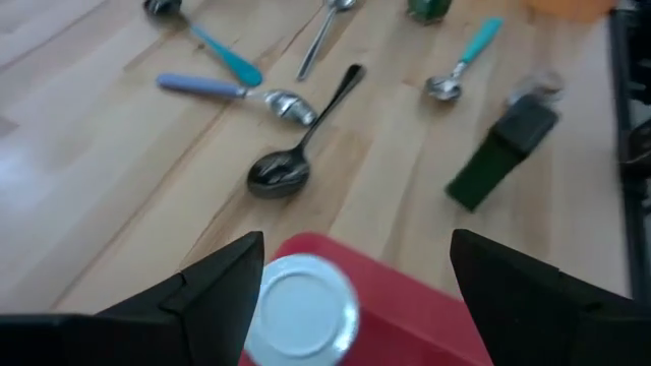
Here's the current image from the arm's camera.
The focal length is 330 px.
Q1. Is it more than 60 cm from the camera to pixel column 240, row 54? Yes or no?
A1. No

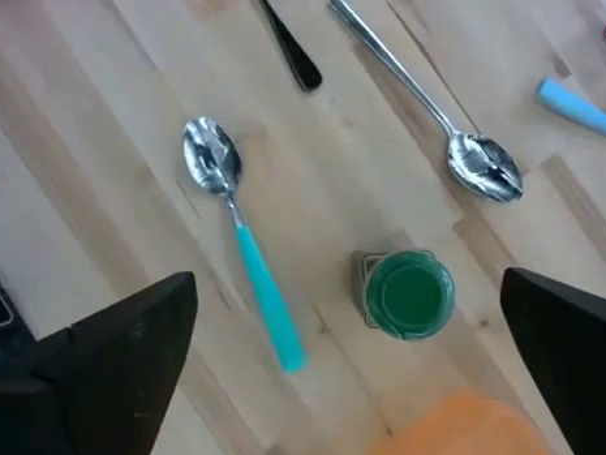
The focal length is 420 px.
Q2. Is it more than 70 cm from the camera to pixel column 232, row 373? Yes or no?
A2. No

